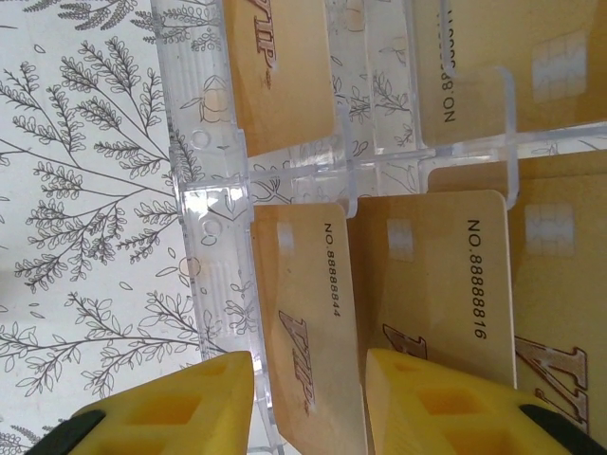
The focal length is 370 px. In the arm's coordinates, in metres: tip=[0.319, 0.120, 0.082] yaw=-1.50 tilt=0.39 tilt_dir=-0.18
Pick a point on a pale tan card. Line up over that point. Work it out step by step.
Pale tan card: pixel (277, 37)
Going straight down, the gripper lands at: (305, 348)
Error right in the image: about -0.006 m
Error up in the image: about 0.089 m
Image right, in the arm's axes = (cos(yaw), sin(yaw)) = (cos(-1.50), sin(-1.50)) = (0.071, -0.997)
Image up, in the arm's axes = (-sin(yaw), cos(yaw)) = (0.997, 0.071)
Move = error right * image right + error up * image up = -0.006 * (0.071, -0.997) + 0.089 * (0.997, 0.071) = (0.088, 0.012) m
Goal = tip + move = (0.319, 0.120) + (0.088, 0.012) = (0.407, 0.132) m
Length of the move = sqrt(0.088^2 + 0.012^2) = 0.089 m
Lined up before the move (within 0.02 m)? 0.089 >= 0.02, so no
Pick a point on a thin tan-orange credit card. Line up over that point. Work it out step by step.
Thin tan-orange credit card: pixel (431, 261)
Going straight down, the gripper lands at: (305, 348)
Error right in the image: about 0.025 m
Error up in the image: about 0.028 m
Image right, in the arm's axes = (cos(yaw), sin(yaw)) = (cos(-1.50), sin(-1.50)) = (0.071, -0.997)
Image up, in the arm's axes = (-sin(yaw), cos(yaw)) = (0.997, 0.071)
Move = error right * image right + error up * image up = 0.025 * (0.071, -0.997) + 0.028 * (0.997, 0.071) = (0.030, -0.023) m
Goal = tip + move = (0.319, 0.120) + (0.030, -0.023) = (0.349, 0.097) m
Length of the move = sqrt(0.030^2 + (-0.023)^2) = 0.038 m
Lined up before the move (within 0.02 m)? 0.038 >= 0.02, so no
